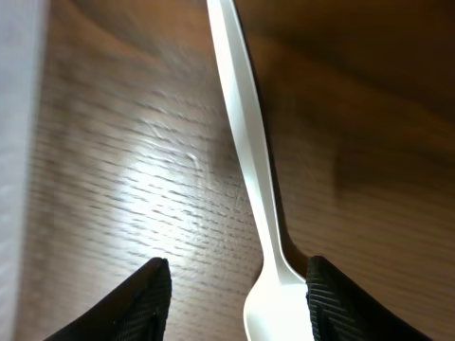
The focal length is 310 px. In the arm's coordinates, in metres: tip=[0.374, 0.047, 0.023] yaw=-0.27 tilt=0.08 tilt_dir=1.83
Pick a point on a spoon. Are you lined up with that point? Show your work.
Spoon: at (244, 162)
Going straight down, the gripper lands at: (237, 222)
Error right in the image ≈ 0.003 m
Error up in the image ≈ 0.027 m
Image right, in the arm's axes = (cos(yaw), sin(yaw)) = (cos(-0.27), sin(-0.27)) = (0.964, -0.267)
Image up, in the arm's axes = (-sin(yaw), cos(yaw)) = (0.267, 0.964)
Move = error right × image right + error up × image up = 0.003 × (0.964, -0.267) + 0.027 × (0.267, 0.964) = (0.010, 0.025) m
Goal = tip + move = (0.374, 0.047) + (0.010, 0.025) = (0.384, 0.072) m
Distance to move = √(0.010² + 0.025²) = 0.027 m
Lined up (within 0.02 m)? 0.027 ≥ 0.02, so no
